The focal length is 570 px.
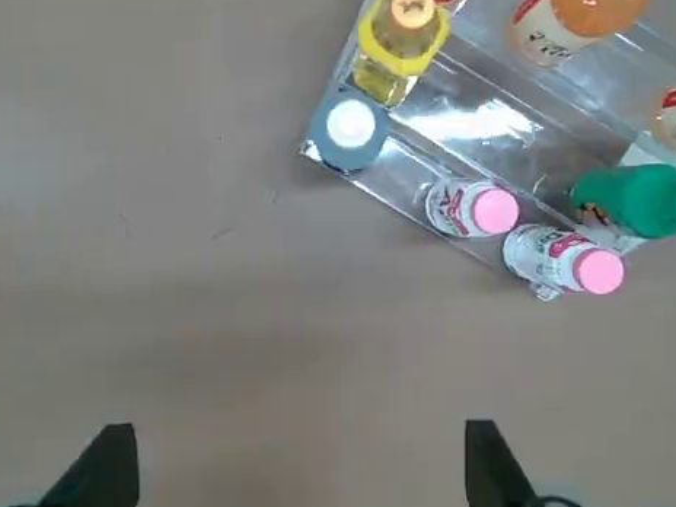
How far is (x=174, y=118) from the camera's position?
0.672 meters

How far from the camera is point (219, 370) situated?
2.325 ft

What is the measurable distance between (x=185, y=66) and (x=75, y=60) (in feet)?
0.439

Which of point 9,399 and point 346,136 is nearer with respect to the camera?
point 346,136

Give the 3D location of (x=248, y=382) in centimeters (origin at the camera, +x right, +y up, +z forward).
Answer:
(-11.2, -16.0, 71.0)

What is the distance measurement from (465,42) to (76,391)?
611mm

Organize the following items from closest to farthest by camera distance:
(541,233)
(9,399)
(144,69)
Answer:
(541,233), (144,69), (9,399)

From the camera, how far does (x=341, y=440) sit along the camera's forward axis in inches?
28.33

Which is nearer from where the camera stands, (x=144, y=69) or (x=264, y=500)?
(x=144, y=69)

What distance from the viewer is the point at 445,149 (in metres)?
0.599

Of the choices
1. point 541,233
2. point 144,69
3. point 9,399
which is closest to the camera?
point 541,233

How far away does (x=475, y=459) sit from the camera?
12.9cm

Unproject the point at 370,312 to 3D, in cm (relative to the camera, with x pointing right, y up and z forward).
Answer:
(4.0, -7.2, 70.1)

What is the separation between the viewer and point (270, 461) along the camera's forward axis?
722mm

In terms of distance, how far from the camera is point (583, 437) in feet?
2.358

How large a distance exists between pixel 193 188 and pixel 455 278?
1.111 ft

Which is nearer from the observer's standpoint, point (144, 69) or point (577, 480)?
point (144, 69)

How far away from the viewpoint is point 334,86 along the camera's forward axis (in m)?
0.621

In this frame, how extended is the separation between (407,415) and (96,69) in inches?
22.44

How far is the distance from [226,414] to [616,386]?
490 millimetres

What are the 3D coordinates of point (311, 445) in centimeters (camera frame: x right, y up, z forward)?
(-3.4, -24.1, 72.0)

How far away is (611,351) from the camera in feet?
2.317

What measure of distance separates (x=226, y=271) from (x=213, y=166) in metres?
0.129
